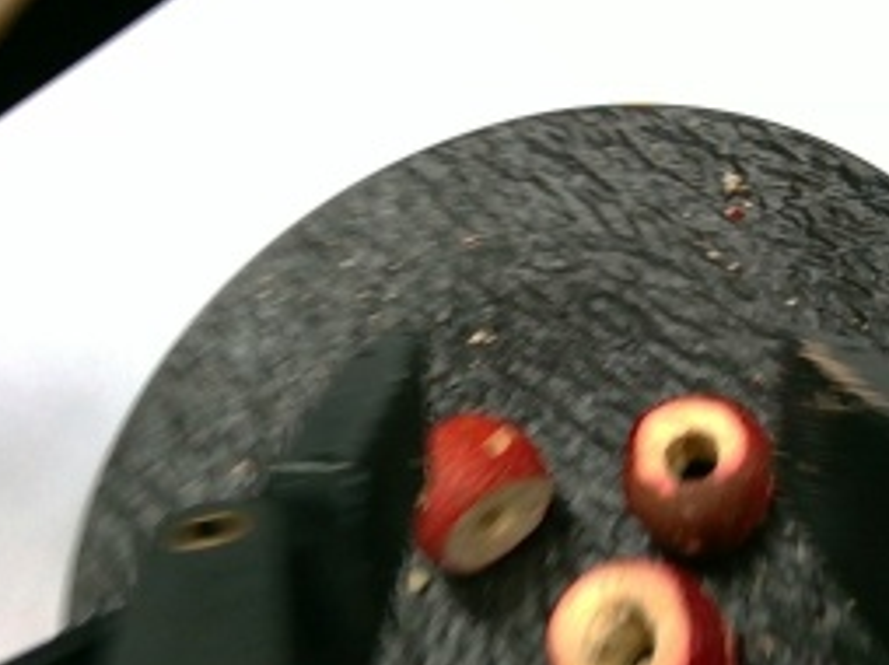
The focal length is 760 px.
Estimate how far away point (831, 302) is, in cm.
16.4
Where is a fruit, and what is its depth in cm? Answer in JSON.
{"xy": [642, 645], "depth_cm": 12.2}
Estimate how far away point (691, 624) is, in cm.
11.7
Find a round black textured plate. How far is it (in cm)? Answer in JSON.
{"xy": [607, 246], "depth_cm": 19.9}
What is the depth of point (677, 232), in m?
0.193
